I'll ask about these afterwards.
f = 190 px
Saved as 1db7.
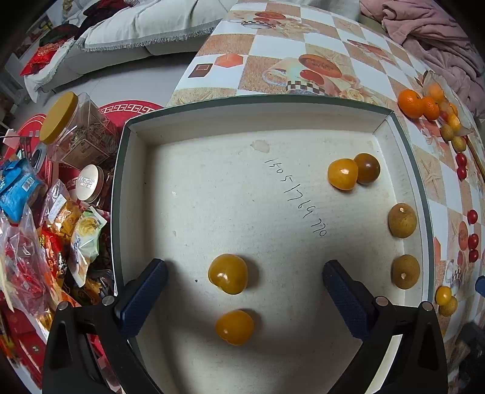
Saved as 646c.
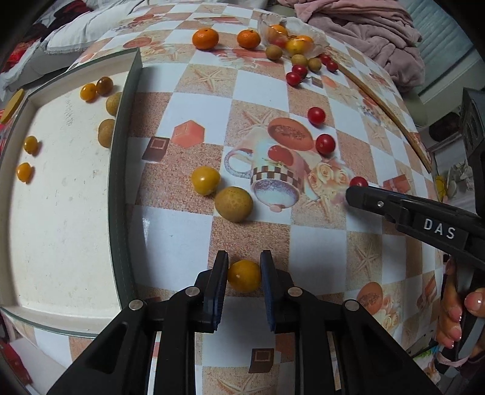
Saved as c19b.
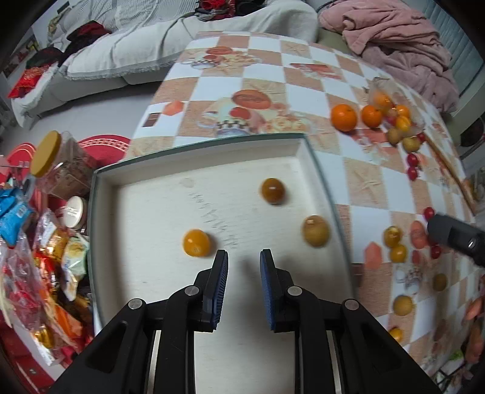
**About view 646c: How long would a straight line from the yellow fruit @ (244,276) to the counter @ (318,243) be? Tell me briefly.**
Roughly 83 millimeters in a straight line.

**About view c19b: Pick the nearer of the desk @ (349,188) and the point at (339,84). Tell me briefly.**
Looks like the desk @ (349,188).

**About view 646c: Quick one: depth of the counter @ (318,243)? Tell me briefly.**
The camera is 161 millimeters from the counter @ (318,243).

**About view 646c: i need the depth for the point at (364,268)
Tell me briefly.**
It's about 166 millimeters away.

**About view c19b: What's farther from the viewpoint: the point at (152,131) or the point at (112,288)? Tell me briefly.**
I'd go with the point at (152,131).

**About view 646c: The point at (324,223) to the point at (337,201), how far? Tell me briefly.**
About 31 millimeters.

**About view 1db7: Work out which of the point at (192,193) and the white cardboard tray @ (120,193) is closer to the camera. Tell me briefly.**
The white cardboard tray @ (120,193) is closer to the camera.

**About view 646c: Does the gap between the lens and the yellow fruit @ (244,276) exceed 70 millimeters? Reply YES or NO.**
YES

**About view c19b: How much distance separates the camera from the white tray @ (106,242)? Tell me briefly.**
Looks like 141 millimeters.

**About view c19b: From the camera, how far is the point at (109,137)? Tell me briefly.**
424 millimeters.

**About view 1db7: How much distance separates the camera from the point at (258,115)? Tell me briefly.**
I'd say 118 millimeters.

